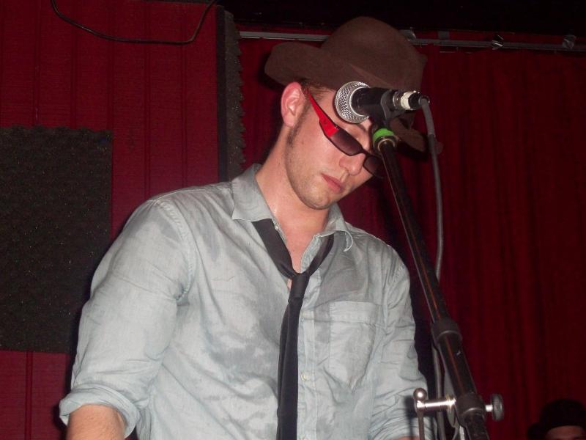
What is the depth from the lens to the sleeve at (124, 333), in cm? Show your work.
Edge pixels: (166, 202), (86, 439)
Physical size across the view ≈ 35.7 cm
Size in pixels = √((166 - 86)² + (439 - 202)²) = 250 px
Focal length ≈ 1300 px
Depth = focal length × physical size / size in pixels = 1300 × 35.7 / 250 = 185.6 cm
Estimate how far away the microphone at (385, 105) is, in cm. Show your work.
Edge pixels: (335, 94), (420, 108)
Physical size across the view ≈ 10.1 cm
Size in pixels = √((420 - 335)² + (108 - 94)²) = 86 px
Depth = focal length × physical size / size in pixels = 1300 × 10.1 / 86 = 152.7 cm
